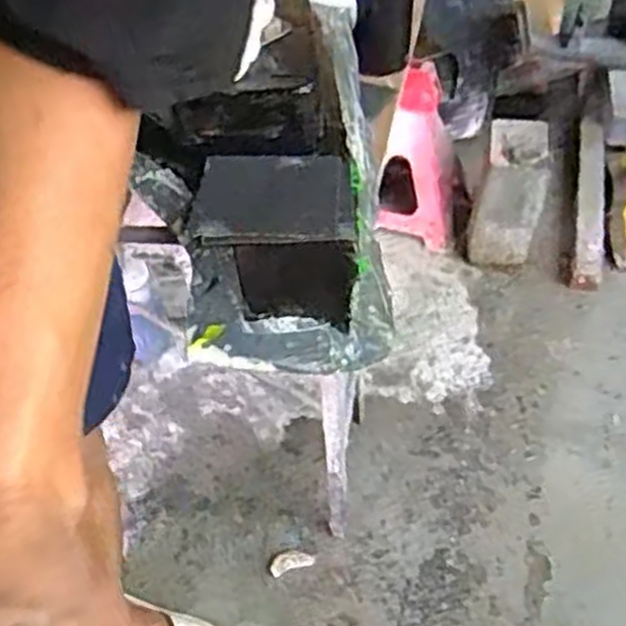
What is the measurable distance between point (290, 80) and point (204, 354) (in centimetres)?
29.6

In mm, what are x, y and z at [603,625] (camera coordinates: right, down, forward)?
(401, 439, 1142)

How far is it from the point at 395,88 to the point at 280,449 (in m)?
0.612

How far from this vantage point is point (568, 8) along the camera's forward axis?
205.5cm

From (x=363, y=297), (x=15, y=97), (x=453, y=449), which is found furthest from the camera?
(x=453, y=449)

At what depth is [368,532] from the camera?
4.070 ft

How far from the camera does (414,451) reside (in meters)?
1.347

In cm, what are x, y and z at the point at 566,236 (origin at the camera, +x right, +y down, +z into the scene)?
(50.2, -14.6, 169.7)

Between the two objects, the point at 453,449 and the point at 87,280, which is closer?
the point at 87,280

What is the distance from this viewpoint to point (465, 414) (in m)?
1.413

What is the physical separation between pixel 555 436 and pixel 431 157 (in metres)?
0.619

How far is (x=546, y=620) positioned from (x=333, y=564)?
12.08 inches

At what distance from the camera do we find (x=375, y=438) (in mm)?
1363

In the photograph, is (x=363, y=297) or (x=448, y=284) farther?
(x=448, y=284)

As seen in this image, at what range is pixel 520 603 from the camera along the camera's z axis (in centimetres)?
116.8

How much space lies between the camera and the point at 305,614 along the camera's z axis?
1.139 metres

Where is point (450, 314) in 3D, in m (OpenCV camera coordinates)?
(0.256, 0.008, 1.575)

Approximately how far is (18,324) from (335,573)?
0.957 meters

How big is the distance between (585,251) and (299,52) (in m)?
1.000

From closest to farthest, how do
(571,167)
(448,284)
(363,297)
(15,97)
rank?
(15,97)
(363,297)
(448,284)
(571,167)

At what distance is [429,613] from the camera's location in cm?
114.8

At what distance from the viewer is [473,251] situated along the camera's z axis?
1.664m
